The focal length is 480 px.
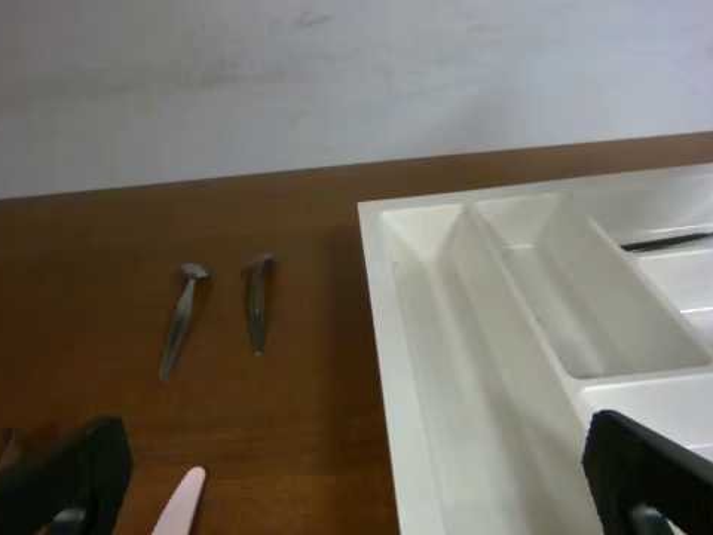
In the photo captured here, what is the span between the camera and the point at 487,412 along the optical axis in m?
0.299

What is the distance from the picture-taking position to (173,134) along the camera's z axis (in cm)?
59.1

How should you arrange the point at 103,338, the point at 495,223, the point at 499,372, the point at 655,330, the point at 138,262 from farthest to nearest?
the point at 138,262 → the point at 495,223 → the point at 103,338 → the point at 499,372 → the point at 655,330

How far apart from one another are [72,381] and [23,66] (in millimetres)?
412

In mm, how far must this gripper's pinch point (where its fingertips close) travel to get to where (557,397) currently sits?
193

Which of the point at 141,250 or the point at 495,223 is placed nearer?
the point at 495,223

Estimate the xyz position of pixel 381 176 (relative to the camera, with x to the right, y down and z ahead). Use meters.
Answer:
(0.029, -0.108, 0.574)

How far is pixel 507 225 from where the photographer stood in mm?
416

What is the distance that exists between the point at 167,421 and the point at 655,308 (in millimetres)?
311

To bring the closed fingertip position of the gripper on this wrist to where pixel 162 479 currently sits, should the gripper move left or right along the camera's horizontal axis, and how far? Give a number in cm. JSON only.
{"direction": "left", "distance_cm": 11.0}

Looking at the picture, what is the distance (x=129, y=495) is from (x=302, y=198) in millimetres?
352

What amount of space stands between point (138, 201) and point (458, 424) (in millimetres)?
468

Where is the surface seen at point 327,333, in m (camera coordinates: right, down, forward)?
(-0.021, 0.049, 0.360)

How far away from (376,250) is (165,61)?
0.373 m

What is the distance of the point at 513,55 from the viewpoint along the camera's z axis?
54.9 cm

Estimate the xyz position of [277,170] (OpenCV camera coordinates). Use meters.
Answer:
(-0.101, -0.124, 0.617)

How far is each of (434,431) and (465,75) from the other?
428 millimetres

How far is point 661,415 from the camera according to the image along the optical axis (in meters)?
0.245

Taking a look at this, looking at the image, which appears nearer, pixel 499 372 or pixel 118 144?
pixel 499 372

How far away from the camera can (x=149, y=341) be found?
37.1 centimetres

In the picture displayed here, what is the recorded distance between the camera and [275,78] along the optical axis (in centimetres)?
55.8

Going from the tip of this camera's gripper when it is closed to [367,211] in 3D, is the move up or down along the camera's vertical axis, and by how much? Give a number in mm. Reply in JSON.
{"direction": "up", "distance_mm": 81}

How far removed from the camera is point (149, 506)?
0.261 m

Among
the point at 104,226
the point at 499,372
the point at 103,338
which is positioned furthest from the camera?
the point at 104,226

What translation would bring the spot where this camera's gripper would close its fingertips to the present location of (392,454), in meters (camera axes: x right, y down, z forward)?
(0.016, 0.050, 0.121)

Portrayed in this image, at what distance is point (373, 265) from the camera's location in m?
0.342

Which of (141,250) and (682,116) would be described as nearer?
(141,250)
